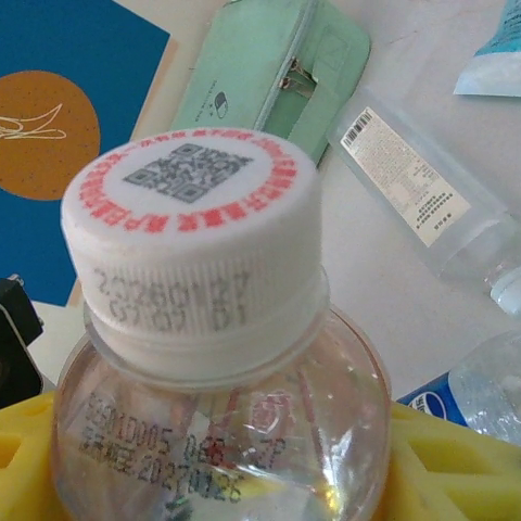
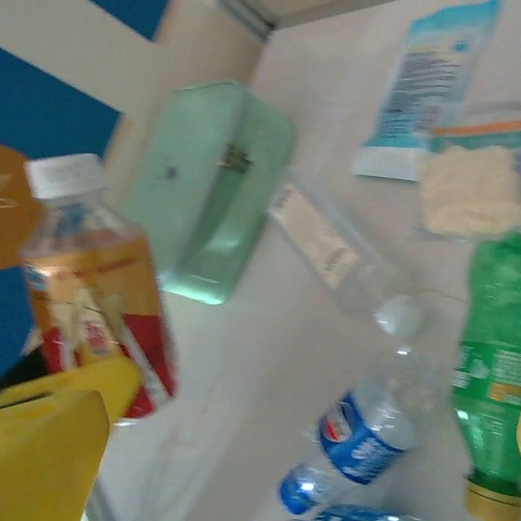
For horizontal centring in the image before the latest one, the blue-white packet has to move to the left.
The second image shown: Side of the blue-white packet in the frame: right.
